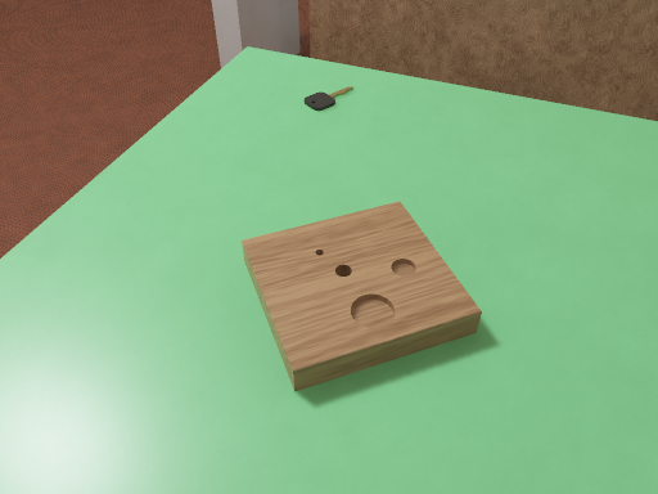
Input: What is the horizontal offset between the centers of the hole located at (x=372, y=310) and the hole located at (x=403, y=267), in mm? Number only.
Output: 43
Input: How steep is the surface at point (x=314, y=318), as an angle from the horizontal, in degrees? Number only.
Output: 0
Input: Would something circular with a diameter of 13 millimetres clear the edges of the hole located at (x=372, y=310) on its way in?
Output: Yes.
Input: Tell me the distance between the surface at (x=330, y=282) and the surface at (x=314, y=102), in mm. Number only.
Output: 258
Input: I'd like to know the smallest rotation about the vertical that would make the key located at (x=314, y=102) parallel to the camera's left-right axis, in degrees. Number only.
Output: 39
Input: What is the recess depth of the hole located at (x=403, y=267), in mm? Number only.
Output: 4
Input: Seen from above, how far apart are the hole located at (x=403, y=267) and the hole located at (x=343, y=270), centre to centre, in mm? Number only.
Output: 39
